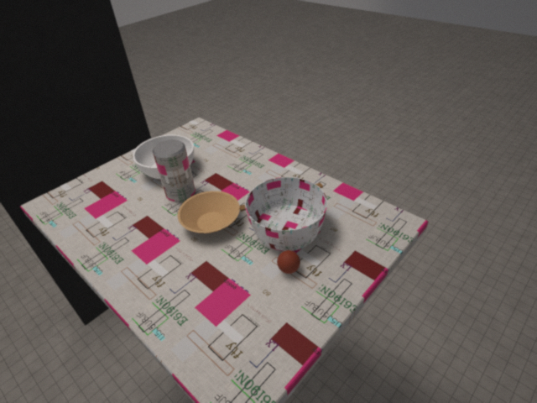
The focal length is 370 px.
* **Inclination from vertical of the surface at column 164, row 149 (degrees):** 90
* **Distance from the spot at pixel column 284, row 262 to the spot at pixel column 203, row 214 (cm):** 23.2
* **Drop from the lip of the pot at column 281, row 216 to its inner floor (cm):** 6.3
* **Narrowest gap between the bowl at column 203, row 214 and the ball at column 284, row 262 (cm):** 11.8
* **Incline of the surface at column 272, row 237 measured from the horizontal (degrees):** 80
